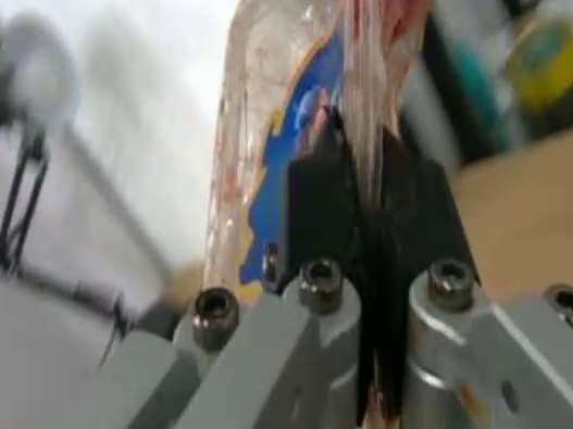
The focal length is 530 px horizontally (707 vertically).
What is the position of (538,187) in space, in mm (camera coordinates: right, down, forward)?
(297, -24, 609)

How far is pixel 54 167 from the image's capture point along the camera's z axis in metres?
1.004

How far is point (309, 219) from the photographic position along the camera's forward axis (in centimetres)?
10.7

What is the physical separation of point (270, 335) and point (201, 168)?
2.772 ft

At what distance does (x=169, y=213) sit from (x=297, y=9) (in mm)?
893

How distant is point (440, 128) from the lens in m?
0.829

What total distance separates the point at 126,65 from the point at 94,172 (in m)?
0.244

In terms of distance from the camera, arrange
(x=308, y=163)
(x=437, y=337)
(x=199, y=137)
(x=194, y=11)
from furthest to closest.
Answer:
(x=199, y=137) → (x=194, y=11) → (x=308, y=163) → (x=437, y=337)

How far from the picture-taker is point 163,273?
3.684ft

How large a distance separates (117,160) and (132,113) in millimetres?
107

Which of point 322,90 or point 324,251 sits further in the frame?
point 322,90

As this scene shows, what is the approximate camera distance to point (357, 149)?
124mm

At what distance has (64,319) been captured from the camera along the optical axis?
131.9cm

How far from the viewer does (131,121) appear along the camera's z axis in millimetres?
924

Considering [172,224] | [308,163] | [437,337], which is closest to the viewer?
[437,337]

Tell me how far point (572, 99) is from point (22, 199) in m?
0.958

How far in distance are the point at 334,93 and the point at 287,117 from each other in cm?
1.8

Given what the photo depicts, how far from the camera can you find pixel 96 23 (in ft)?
2.748

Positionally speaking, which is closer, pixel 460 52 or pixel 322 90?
pixel 322 90

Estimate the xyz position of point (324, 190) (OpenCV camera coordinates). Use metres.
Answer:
(0.008, -0.004, 0.113)

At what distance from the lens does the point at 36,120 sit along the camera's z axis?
0.742 metres

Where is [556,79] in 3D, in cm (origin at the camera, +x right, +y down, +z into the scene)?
(48.6, -18.2, 91.8)

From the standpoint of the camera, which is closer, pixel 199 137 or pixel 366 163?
pixel 366 163
